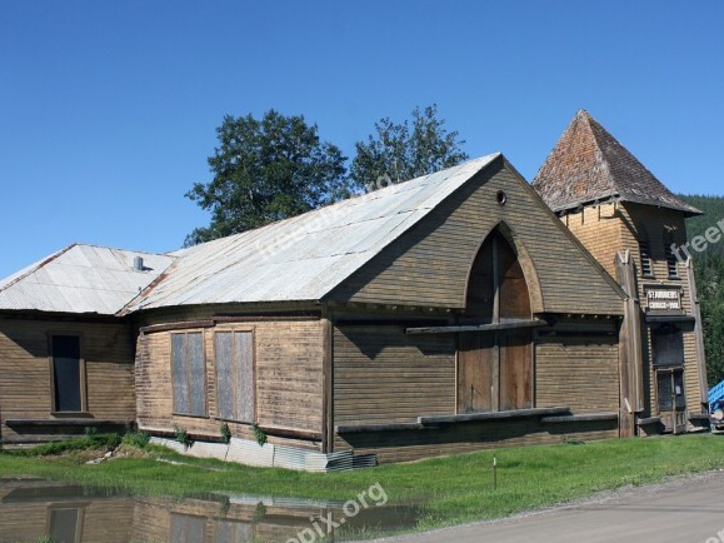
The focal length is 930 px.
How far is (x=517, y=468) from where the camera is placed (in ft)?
69.3

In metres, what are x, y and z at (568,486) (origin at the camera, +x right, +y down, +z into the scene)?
(3.86, 4.02, 17.47)

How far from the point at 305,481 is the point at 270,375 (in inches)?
145

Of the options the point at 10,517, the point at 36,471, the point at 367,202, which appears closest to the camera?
the point at 10,517

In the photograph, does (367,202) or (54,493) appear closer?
(54,493)

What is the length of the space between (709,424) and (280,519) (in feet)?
68.8

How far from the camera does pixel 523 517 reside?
563 inches

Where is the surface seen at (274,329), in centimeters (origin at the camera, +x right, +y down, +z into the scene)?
(-216, 143, 2286)

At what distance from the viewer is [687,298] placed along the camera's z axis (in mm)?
31847

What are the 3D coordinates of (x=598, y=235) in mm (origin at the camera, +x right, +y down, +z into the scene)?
(7754, -1172, 30505)

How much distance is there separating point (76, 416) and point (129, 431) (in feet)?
5.98

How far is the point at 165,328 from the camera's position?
28013mm

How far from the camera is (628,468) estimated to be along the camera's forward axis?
774 inches

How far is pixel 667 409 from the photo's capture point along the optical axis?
100.0ft

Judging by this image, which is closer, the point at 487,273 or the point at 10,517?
the point at 10,517

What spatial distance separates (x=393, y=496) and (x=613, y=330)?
12.3m

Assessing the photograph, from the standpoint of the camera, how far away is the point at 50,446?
28.0 meters

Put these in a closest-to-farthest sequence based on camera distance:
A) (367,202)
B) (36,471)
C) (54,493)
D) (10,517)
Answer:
(10,517) < (54,493) < (36,471) < (367,202)

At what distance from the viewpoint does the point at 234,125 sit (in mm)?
55567

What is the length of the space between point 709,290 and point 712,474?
5693 centimetres

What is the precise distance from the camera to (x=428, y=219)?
23378 mm

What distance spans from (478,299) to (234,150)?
111 feet
